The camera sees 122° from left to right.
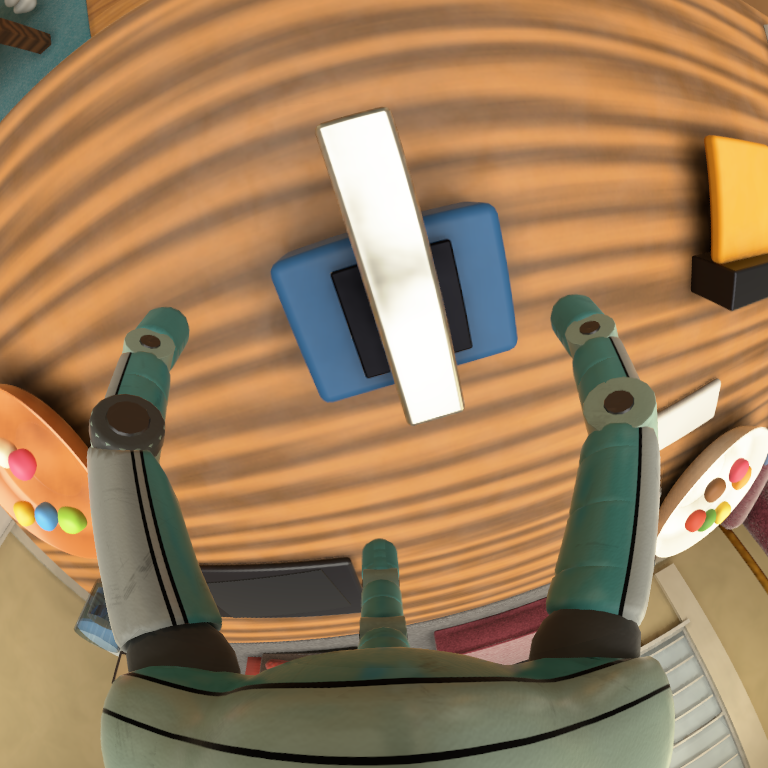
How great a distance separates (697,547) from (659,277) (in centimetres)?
336.2

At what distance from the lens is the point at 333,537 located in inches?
14.99

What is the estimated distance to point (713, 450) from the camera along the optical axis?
34.8cm

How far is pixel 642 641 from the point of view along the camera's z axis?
1678 mm

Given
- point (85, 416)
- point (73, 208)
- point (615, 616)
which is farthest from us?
point (85, 416)

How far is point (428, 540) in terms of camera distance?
1.308 feet

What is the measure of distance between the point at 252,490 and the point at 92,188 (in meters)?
0.312

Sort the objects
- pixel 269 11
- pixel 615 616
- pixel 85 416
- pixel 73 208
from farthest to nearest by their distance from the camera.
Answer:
pixel 85 416, pixel 73 208, pixel 269 11, pixel 615 616

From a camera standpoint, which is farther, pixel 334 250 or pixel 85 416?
pixel 85 416

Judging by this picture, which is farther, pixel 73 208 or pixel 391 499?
pixel 391 499

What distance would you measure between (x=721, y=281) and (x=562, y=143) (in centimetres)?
19.8

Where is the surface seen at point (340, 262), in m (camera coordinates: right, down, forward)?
(-0.024, -0.068, 0.193)

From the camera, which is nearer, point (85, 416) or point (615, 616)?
point (615, 616)

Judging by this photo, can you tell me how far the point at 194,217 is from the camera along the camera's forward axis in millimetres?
212

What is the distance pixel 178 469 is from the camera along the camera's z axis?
0.317 meters

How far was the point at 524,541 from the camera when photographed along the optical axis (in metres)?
0.426

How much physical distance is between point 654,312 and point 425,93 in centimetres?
28.2

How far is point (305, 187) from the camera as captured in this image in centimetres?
21.3

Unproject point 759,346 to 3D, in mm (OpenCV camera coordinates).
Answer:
(540, -54, 317)

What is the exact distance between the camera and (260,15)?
0.470 ft

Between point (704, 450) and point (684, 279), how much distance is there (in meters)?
0.275

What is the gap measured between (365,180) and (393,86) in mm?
114

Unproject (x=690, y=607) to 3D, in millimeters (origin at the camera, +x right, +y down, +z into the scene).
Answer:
(2289, 1669, 1633)
